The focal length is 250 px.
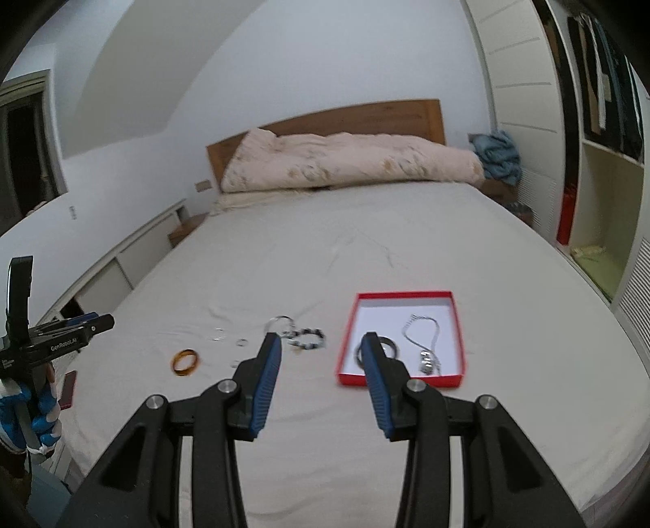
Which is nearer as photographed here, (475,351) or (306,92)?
(475,351)

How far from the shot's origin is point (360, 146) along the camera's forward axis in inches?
54.85

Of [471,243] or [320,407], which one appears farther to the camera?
[471,243]

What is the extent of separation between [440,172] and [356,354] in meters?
1.189

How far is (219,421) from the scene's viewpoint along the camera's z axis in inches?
2.38

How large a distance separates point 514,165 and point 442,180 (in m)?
0.661

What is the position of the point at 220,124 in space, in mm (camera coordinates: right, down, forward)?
(-808, -1192, 1627)

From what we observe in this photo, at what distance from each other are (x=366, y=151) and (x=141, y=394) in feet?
4.953

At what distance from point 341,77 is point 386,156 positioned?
2.548 feet

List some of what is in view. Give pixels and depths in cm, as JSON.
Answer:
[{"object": "wide bed", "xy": [365, 252], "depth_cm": 73.9}, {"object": "rumpled floral duvet", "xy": [349, 162], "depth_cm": 130.3}, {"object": "wooden headboard", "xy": [325, 118], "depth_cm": 152.9}]

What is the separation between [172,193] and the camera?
1867 mm

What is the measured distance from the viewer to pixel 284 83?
142.9 centimetres

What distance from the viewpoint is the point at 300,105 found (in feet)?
4.979

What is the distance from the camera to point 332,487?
242 millimetres

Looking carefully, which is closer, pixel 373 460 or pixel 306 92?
pixel 373 460

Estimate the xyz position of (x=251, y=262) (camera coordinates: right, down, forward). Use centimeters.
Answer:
(-24.4, -3.9, 84.8)

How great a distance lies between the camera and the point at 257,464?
0.284 metres

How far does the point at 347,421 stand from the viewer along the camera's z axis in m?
0.328
